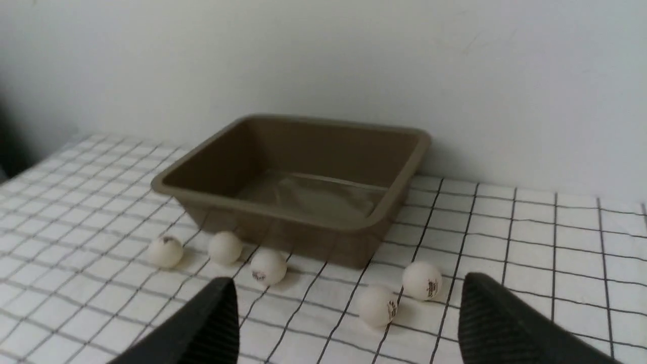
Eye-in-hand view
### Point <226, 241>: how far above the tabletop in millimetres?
36 mm

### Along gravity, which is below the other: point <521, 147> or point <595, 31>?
point <521, 147>

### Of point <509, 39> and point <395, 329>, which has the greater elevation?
point <509, 39>

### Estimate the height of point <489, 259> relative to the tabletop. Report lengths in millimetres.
0 mm

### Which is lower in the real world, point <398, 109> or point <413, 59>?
point <398, 109>

